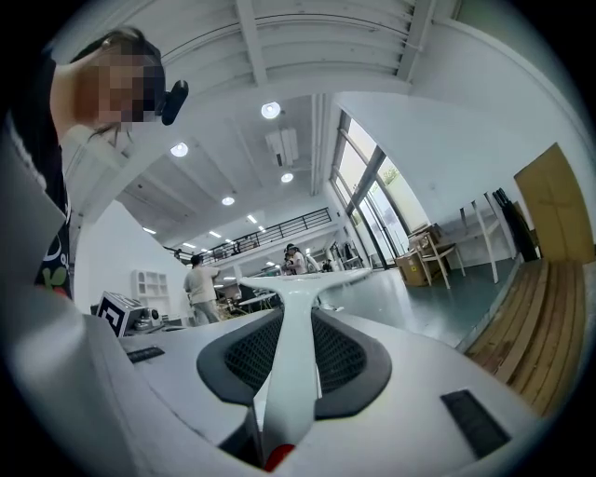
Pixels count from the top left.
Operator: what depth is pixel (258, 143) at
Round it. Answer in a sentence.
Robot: The depth of pixel (258, 143) is 437 cm.
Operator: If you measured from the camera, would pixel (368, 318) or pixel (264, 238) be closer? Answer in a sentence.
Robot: Between pixel (264, 238) and pixel (368, 318), the nearer to the camera turns out to be pixel (368, 318).
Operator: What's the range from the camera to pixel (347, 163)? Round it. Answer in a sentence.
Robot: Measured from the camera, pixel (347, 163) is 415 cm away.
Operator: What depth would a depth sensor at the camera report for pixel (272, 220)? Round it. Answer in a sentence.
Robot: The camera sees pixel (272, 220) at a depth of 670 cm.
